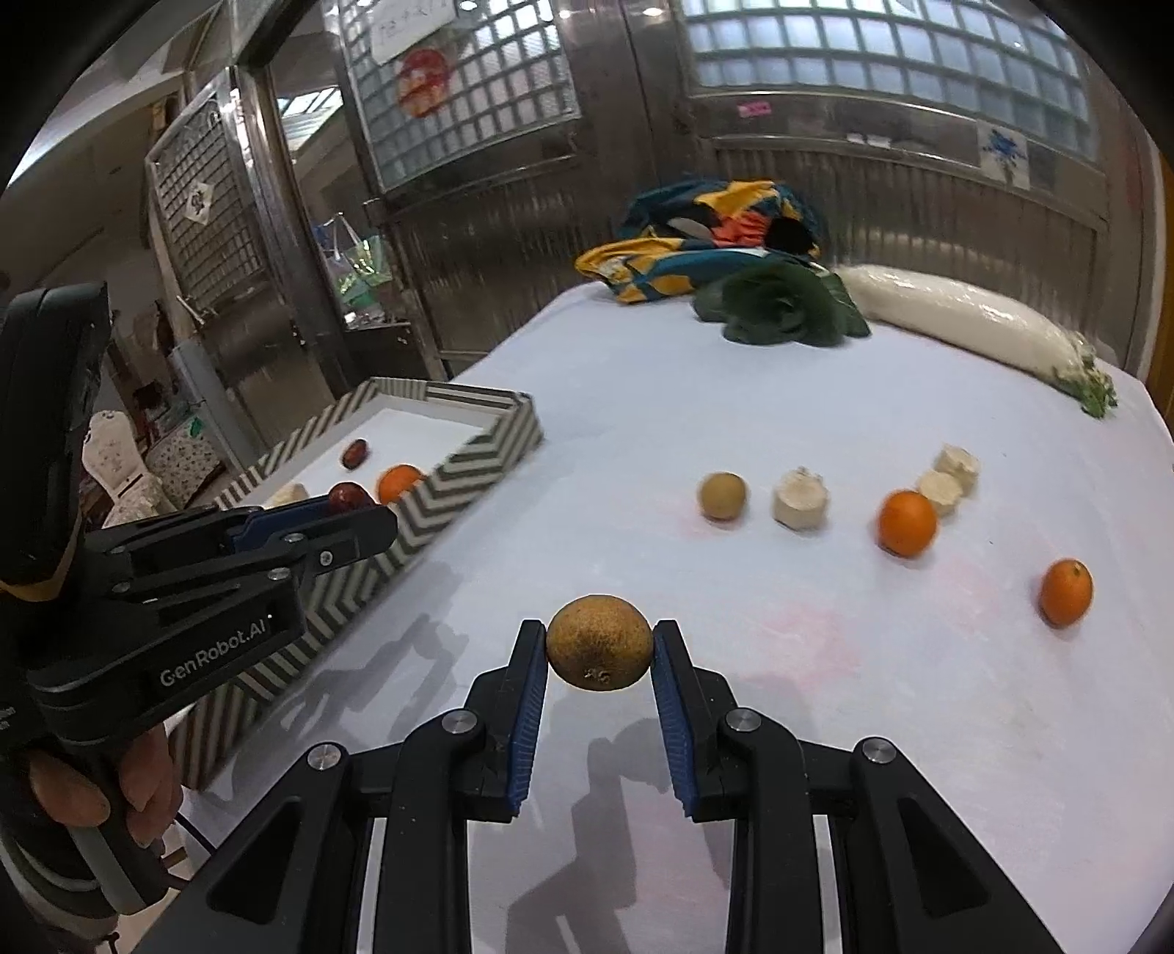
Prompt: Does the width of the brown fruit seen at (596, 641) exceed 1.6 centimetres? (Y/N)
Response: Y.

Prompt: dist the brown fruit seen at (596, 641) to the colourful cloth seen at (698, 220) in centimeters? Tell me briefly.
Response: About 62.6 centimetres.

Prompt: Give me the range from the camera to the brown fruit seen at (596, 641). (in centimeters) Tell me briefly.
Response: Close to 10.7 centimetres.

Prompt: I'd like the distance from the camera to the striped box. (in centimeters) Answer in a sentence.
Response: I'd say 15.8 centimetres.

